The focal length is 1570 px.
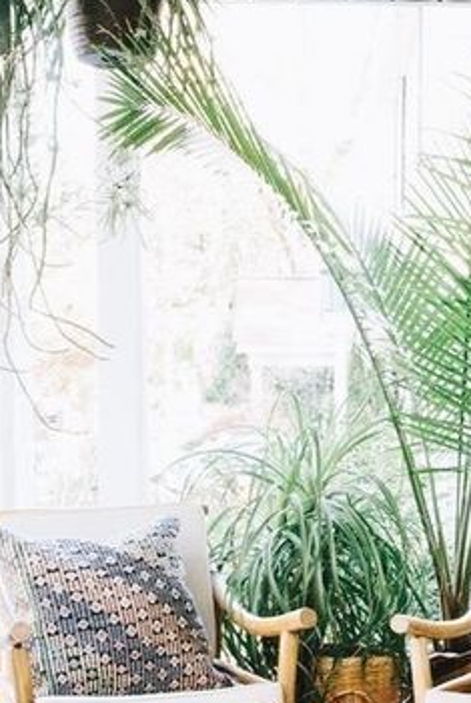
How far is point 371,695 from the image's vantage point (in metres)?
4.15

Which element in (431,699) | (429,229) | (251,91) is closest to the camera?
(431,699)

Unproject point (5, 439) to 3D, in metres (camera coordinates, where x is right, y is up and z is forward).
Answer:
(-0.70, -0.27, 4.80)

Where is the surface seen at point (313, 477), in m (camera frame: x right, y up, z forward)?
(0.21, -0.34, 4.25)

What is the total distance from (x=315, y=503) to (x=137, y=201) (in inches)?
42.2

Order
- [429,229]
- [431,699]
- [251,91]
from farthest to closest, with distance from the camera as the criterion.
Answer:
[251,91], [429,229], [431,699]

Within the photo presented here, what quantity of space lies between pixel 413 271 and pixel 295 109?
2.98 meters

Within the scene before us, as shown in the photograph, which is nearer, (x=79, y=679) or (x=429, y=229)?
(x=79, y=679)

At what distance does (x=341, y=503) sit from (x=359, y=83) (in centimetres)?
392

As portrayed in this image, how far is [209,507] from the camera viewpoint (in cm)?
461

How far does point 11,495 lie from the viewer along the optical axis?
4.81 meters

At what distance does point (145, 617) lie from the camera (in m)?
3.78

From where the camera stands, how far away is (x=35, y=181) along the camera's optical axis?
3470 mm

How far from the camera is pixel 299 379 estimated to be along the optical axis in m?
6.41

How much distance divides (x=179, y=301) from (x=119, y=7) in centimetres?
290

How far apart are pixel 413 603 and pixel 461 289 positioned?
2.93ft

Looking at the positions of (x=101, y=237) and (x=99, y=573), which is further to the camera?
(x=101, y=237)

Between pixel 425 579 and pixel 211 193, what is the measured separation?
2531mm

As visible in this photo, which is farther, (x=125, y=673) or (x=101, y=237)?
(x=101, y=237)

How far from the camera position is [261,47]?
7174 mm

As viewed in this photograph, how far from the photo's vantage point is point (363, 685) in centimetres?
415

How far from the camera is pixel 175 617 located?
3.81 metres

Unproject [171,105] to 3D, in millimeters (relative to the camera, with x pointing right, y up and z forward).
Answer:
(-166, 648, 4241)
